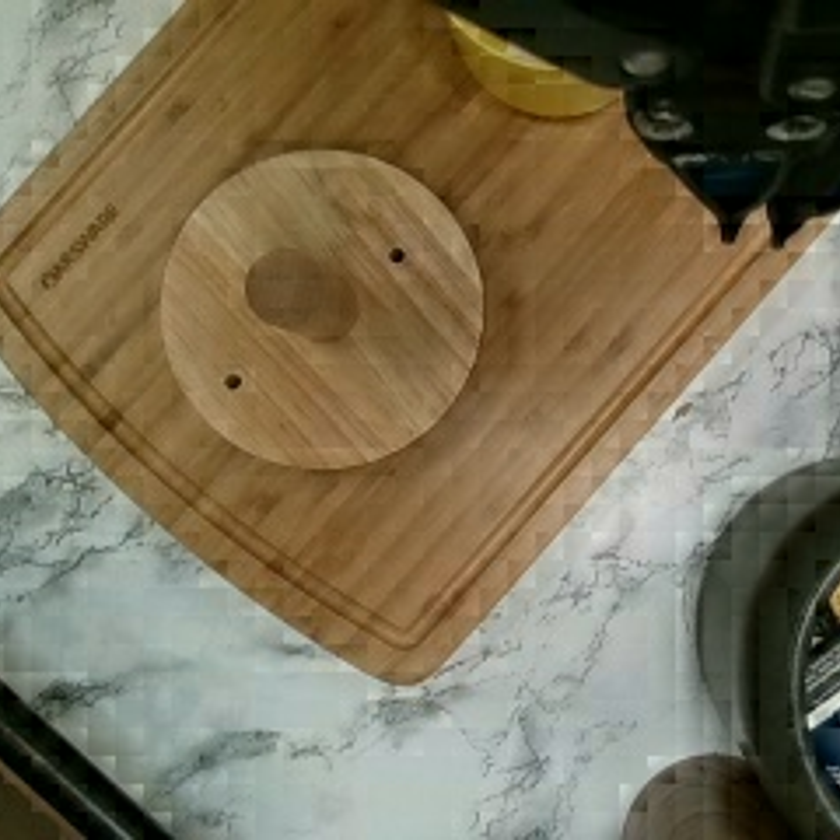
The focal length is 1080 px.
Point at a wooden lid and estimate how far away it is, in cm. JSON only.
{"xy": [320, 278], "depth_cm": 41.6}
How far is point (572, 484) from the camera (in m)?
0.502
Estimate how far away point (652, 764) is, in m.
0.517
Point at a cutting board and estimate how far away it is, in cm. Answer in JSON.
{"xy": [383, 547], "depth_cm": 50.0}
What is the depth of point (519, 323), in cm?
50.4
